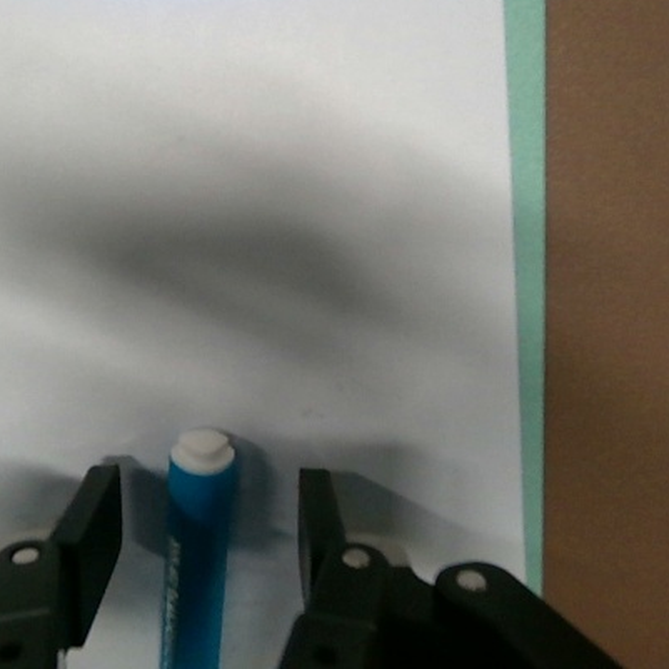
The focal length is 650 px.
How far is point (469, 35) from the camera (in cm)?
14.4
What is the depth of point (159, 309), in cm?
15.7
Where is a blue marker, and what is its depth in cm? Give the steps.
Location: (202, 477)
Opposite edges: (168, 548), (226, 550)
Size in pixels = √((226 − 168)² + (550 − 548)²) = 58 px
Actual size ≈ 1.4 cm
Distance from the camera = focal length × actual size / size in pixels = 650 × 1.4 / 58 = 15.7 cm
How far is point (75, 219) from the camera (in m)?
0.153
